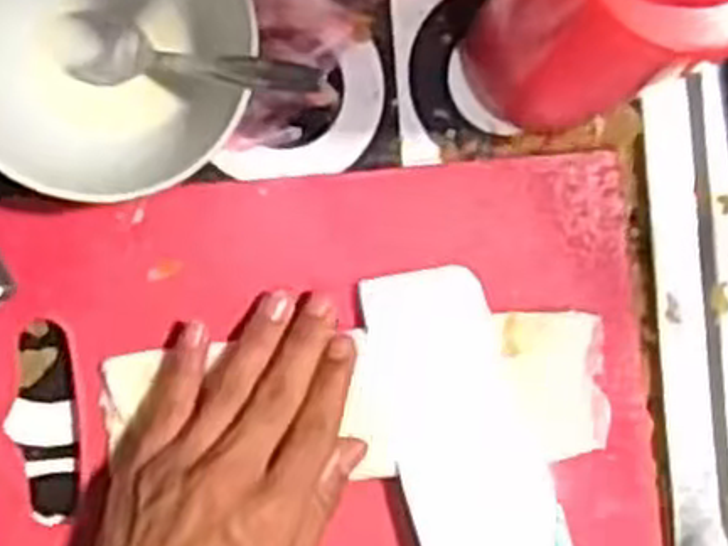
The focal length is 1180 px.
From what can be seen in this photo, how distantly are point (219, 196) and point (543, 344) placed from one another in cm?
15.1

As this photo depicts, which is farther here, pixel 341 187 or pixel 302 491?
pixel 341 187

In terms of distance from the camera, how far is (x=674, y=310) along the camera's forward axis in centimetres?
50.3

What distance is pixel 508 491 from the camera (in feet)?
1.596

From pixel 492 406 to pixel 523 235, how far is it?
7.4 centimetres

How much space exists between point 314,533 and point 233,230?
12.9 centimetres

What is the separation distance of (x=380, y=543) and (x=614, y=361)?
0.127 metres

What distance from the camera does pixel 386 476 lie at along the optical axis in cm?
49.1

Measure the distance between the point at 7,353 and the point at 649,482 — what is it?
273 mm

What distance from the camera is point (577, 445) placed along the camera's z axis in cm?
50.1

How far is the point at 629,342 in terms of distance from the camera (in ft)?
1.653

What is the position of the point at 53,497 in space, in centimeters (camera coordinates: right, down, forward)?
(-12.7, 9.2, 49.4)

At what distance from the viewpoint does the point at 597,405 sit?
50.2cm

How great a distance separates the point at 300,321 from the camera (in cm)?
49.1

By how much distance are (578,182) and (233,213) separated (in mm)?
149

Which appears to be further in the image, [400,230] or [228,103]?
[400,230]

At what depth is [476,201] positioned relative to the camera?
1.654ft

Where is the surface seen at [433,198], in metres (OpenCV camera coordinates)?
(0.030, -0.032, 0.504)

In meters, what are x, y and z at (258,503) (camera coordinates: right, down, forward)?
(-0.039, 0.085, 0.443)

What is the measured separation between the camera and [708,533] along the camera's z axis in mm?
504
